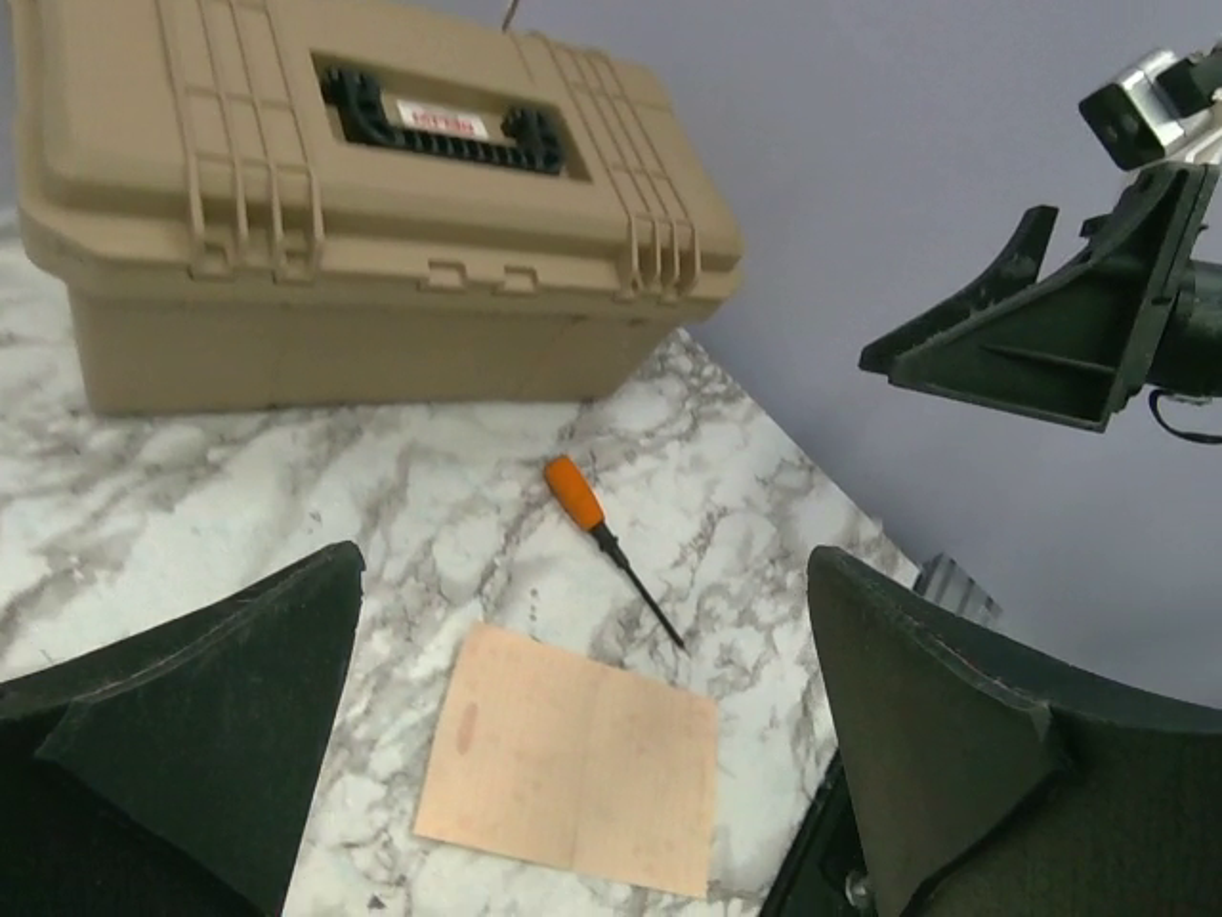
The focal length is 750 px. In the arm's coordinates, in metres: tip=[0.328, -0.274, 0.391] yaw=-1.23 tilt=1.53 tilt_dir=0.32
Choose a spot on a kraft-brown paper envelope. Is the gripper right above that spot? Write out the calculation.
Kraft-brown paper envelope: at (569, 763)
Where the gripper would land: (297, 861)
Error right in the image ≈ 0.164 m
Error up in the image ≈ 0.074 m
Image right, in the arm's axes = (cos(yaw), sin(yaw)) = (cos(-1.23), sin(-1.23)) = (0.334, -0.942)
Image up, in the arm's axes = (-sin(yaw), cos(yaw)) = (0.942, 0.334)
Move = error right × image right + error up × image up = 0.164 × (0.334, -0.942) + 0.074 × (0.942, 0.334) = (0.124, -0.130) m
Goal = tip + move = (0.328, -0.274) + (0.124, -0.130) = (0.452, -0.404) m
Length of the move = √(0.124² + (-0.130)²) = 0.180 m
Lined up (within 0.02 m)? 0.180 ≥ 0.02, so no
